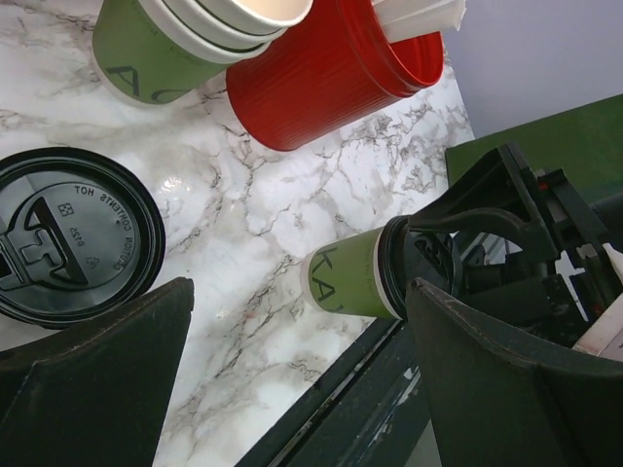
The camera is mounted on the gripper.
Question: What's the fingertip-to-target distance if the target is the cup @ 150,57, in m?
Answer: 0.164 meters in a straight line.

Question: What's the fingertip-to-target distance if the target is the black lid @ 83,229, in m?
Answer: 0.134 meters in a straight line.

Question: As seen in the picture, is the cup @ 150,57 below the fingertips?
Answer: No.

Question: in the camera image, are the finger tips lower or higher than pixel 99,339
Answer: The finger tips are higher in the camera image.

